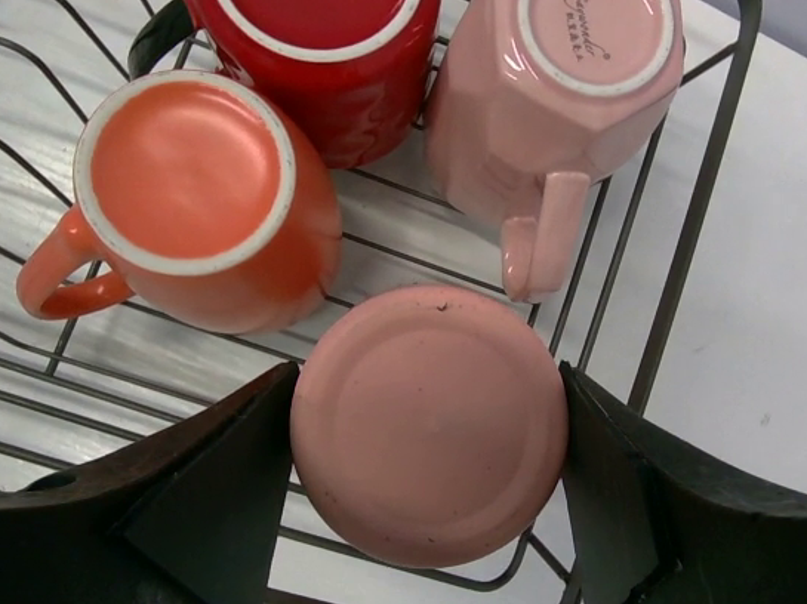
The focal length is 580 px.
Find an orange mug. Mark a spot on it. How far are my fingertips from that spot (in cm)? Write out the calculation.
Where the fingertips would meet: pixel (427, 380), depth ≈ 14.9 cm
Orange mug: pixel (208, 206), depth ≈ 15.7 cm
Forward = object depth - fingertip depth = 15.7 - 14.9 = 0.8 cm
Right of the fingertips ≈ -6.0 cm
Down from the fingertips ≈ -4.6 cm
Straight-line distance = √(forward² + right² + down²) = √(0.8² + (-6.0)² + (-4.6)²) = 7.6 cm
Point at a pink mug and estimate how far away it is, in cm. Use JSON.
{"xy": [563, 67], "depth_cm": 16.6}
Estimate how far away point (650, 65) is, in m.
0.169
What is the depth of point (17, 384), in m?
0.262
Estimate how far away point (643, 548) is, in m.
0.079
